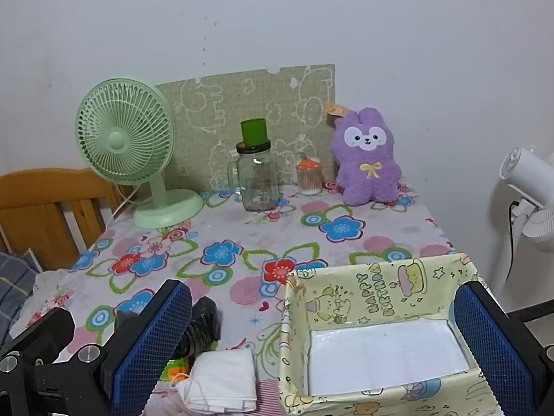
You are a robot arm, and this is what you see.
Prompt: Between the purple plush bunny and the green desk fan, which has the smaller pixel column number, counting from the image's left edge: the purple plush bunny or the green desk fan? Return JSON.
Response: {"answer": "the green desk fan"}

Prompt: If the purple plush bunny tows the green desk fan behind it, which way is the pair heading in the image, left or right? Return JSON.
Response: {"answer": "right"}

